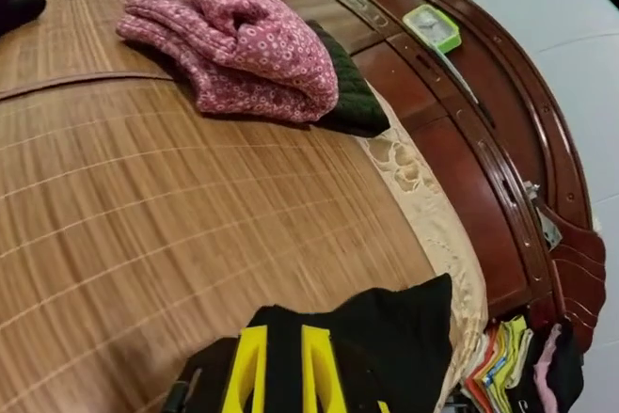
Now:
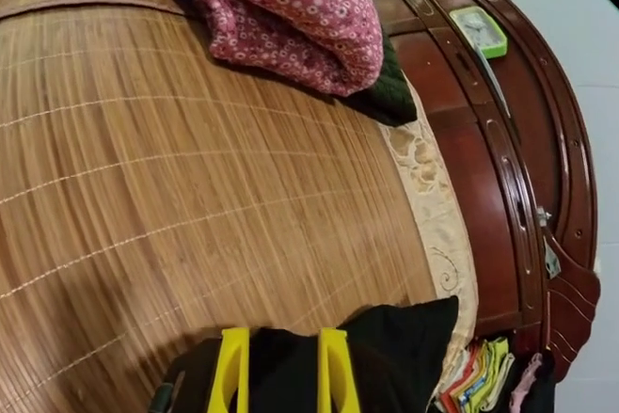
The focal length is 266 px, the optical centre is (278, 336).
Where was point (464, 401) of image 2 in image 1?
[488, 382]
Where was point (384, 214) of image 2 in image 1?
[370, 215]
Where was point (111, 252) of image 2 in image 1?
[146, 259]
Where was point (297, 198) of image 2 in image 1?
[284, 211]
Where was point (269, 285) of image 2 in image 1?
[267, 277]
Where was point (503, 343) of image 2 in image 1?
[520, 321]
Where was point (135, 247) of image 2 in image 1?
[163, 255]
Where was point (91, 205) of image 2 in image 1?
[129, 229]
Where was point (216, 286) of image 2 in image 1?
[224, 279]
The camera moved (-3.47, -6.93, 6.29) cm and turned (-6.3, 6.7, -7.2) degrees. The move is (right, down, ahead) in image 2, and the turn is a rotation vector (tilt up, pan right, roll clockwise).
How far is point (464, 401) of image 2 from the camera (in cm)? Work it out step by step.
Match in image 1: (488, 382)
Lens distortion: too large to triangulate
Depth by eye ≈ 79.1 cm
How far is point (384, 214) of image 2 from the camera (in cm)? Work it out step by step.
Match in image 1: (370, 215)
Lens distortion: too large to triangulate
Depth by eye ≈ 53.2 cm
